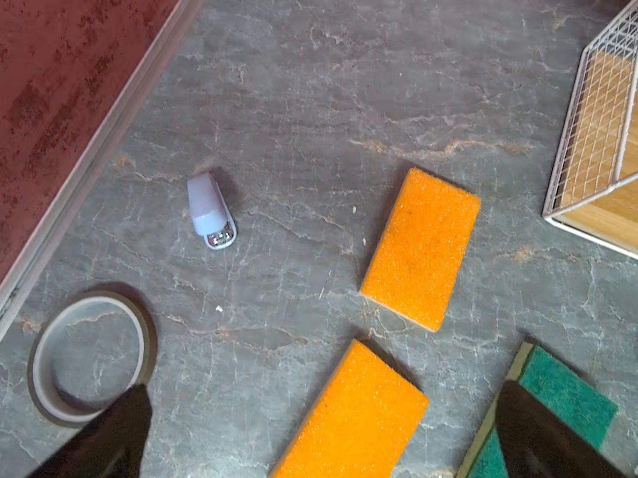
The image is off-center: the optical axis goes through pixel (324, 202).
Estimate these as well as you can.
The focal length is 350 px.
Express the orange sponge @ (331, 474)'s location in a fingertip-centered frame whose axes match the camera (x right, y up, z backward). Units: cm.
(0.8, -12.8, -15.3)
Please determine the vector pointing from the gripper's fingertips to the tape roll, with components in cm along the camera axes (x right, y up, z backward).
(-19.7, -9.4, -16.9)
